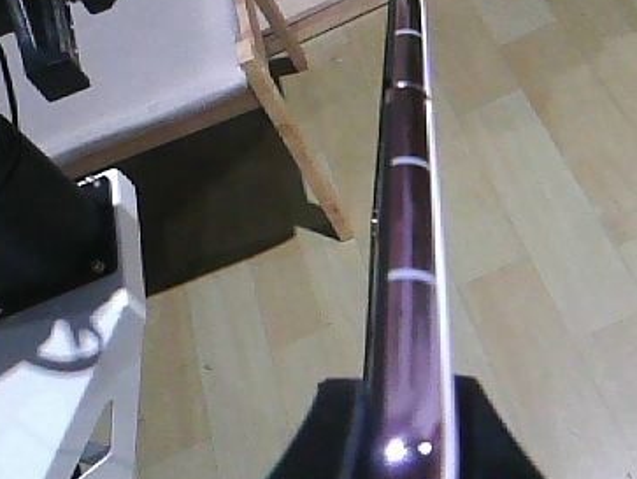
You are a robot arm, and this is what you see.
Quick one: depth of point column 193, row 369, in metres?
1.4 m
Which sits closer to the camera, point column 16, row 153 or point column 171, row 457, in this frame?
point column 16, row 153
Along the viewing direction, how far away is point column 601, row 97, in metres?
1.4 m
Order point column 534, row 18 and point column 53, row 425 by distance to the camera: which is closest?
point column 53, row 425
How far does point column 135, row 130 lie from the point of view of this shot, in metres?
1.1 m
